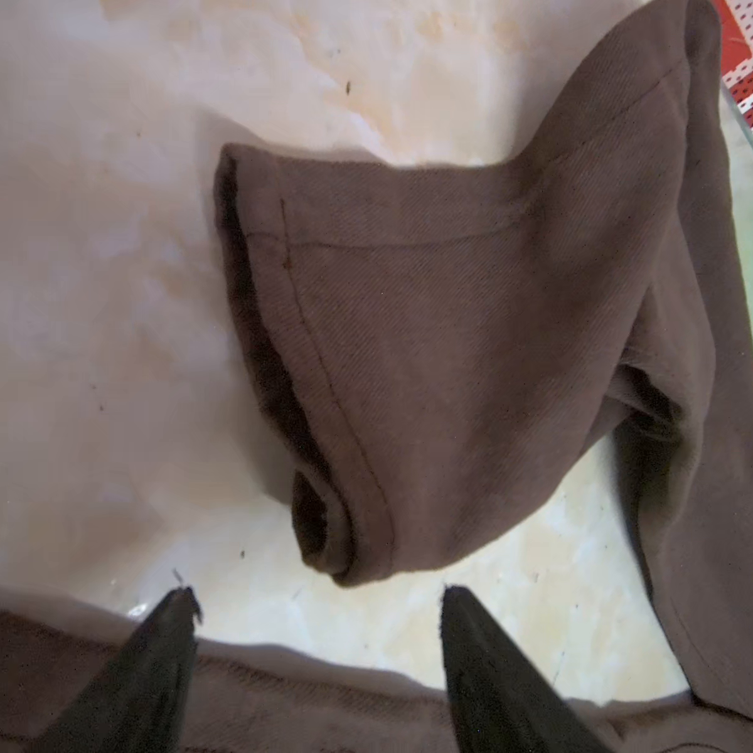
Horizontal and vertical move so the jaws point at the hem at (292, 340)? [metres]
Left 0.007 m, up 0.040 m
how far ahead along the gripper direction is the hem at (292, 340)
[metres]
About 0.051 m
